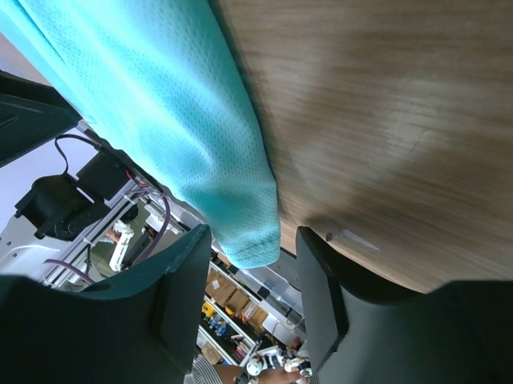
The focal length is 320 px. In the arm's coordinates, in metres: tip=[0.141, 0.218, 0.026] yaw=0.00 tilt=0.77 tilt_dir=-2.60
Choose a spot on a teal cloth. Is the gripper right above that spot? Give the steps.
Teal cloth: pixel (145, 68)
Going straight down, the gripper lands at: (251, 229)
Error right in the picture ≈ -0.044 m
Error up in the picture ≈ 0.072 m
Picture right, in the arm's axes = (cos(yaw), sin(yaw)) = (cos(0.00), sin(0.00)) = (1.000, 0.000)
Picture up, in the arm's axes = (-sin(yaw), cos(yaw)) = (0.000, 1.000)
Move = error right · picture right + error up · picture up = -0.044 · (1.000, 0.000) + 0.072 · (0.000, 1.000) = (-0.044, 0.072) m
Target = tip + move = (0.141, 0.218) + (-0.044, 0.072) = (0.097, 0.290) m
Length of the move = √((-0.044)² + 0.072²) = 0.084 m
Lined up (within 0.02 m)? 0.084 ≥ 0.02, so no
